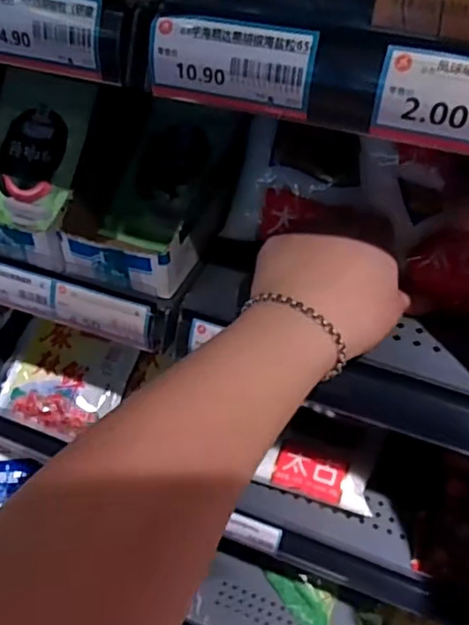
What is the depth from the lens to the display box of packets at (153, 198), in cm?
45.0
